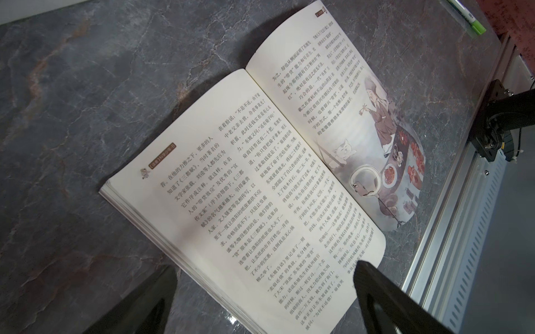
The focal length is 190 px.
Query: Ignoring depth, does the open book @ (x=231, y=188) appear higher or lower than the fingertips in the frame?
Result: higher
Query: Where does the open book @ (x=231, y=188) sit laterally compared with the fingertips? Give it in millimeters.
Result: 33 millimeters to the left
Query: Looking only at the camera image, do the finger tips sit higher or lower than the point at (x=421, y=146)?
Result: lower
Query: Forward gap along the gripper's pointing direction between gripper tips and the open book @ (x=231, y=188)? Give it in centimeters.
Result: 9 centimeters
